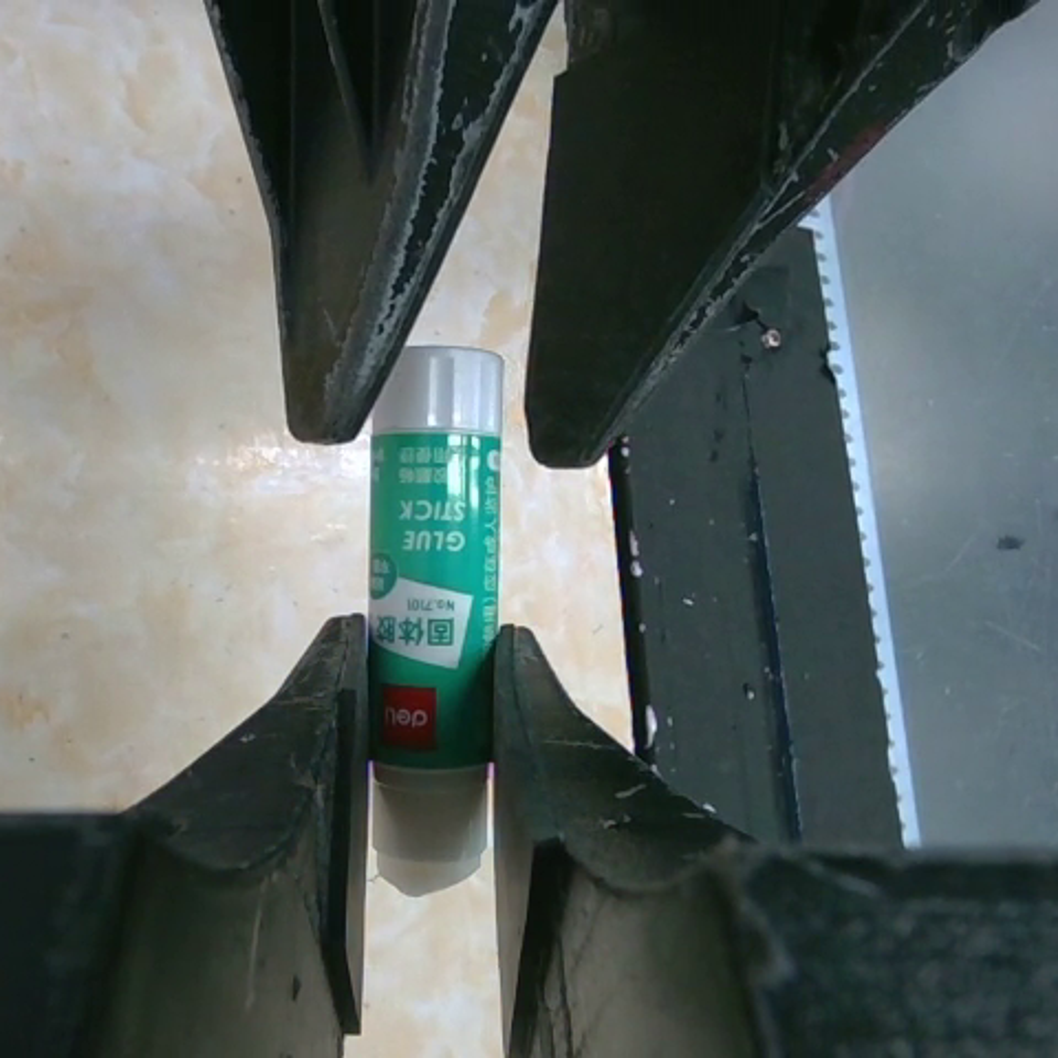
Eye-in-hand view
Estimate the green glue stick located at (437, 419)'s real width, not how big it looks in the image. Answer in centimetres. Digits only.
1.8
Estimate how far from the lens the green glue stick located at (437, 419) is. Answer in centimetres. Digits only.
13.3
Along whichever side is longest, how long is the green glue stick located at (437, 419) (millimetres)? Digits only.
78
